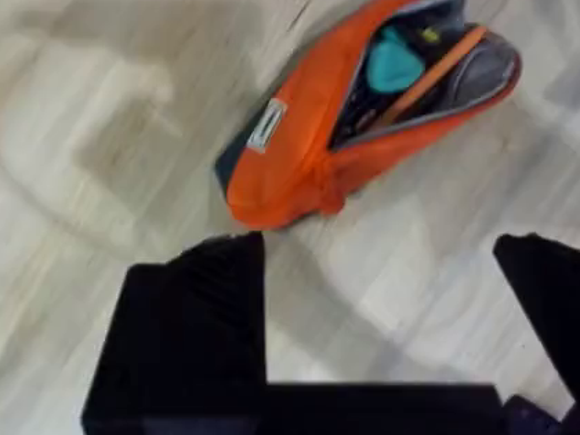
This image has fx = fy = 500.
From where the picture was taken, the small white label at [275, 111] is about 354 millimeters away.
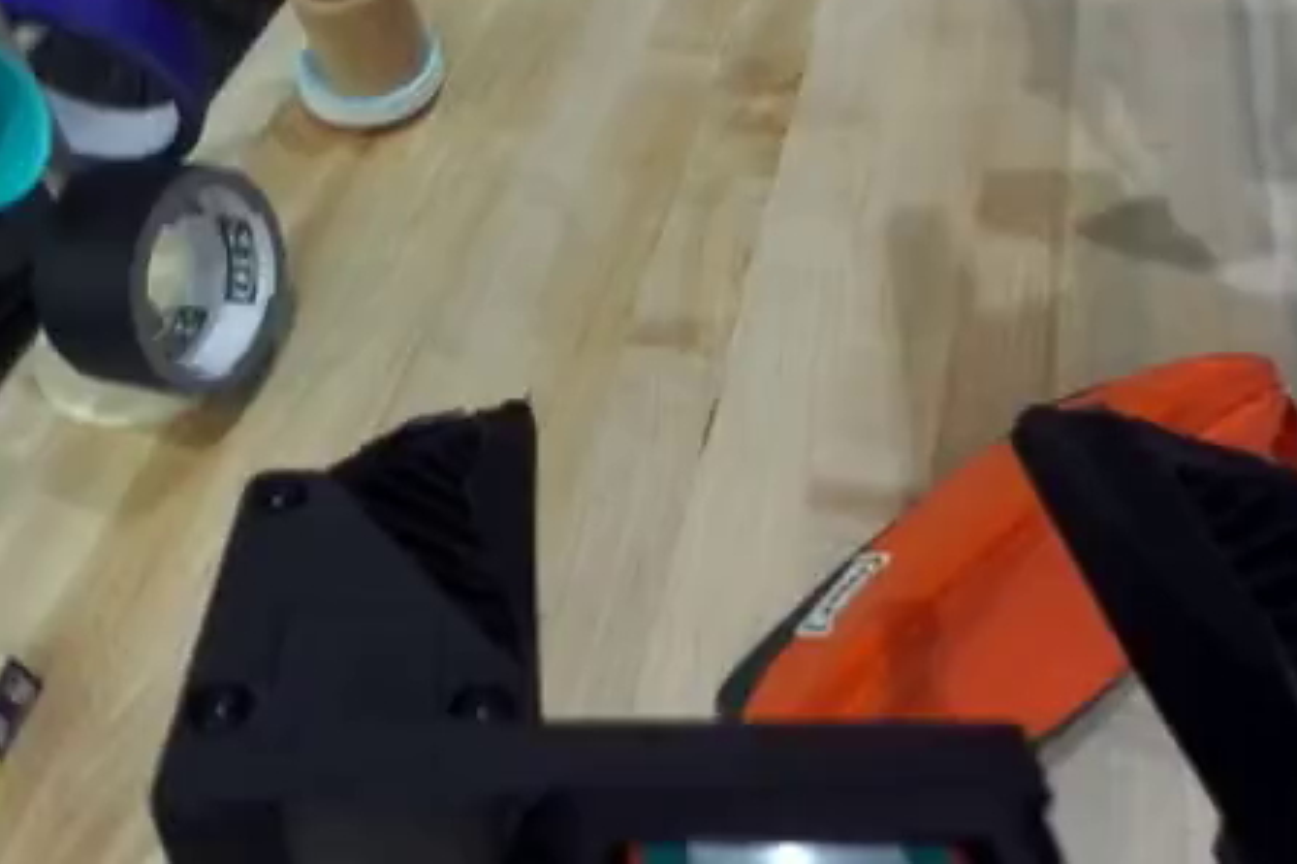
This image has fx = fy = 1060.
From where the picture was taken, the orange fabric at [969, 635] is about 328 millimeters away.
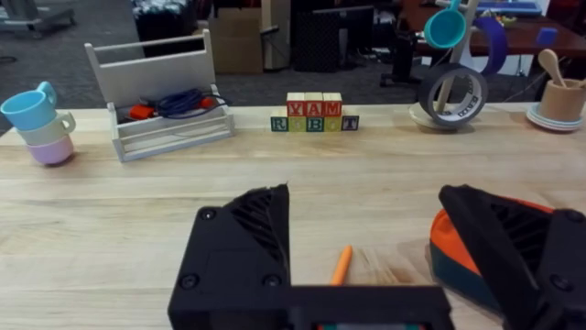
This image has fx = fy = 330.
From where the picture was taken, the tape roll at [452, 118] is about 559 millimeters away.
